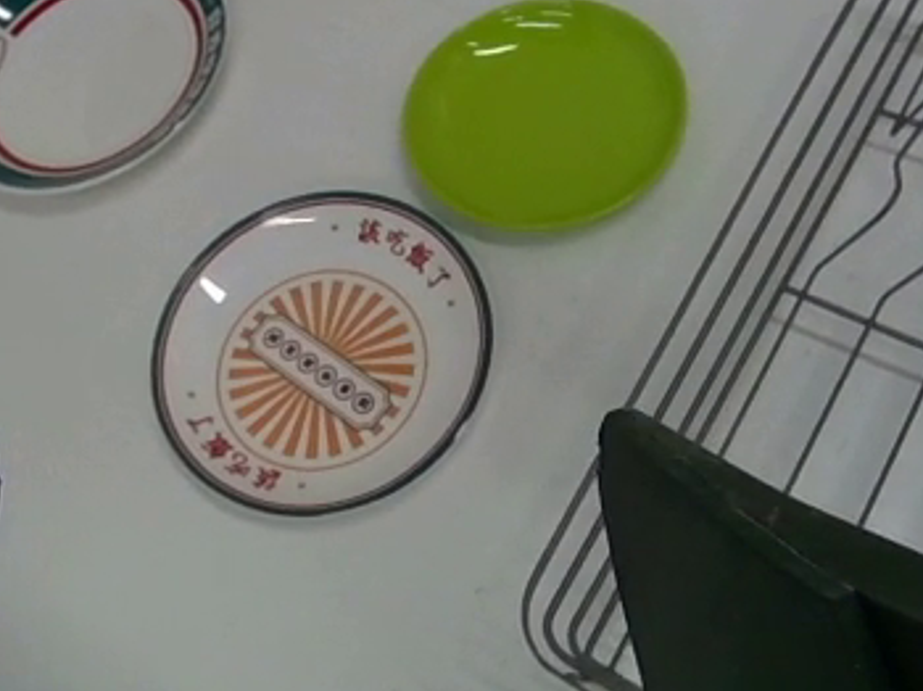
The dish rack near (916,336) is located 0.424 meters from the end effector's fingertips.
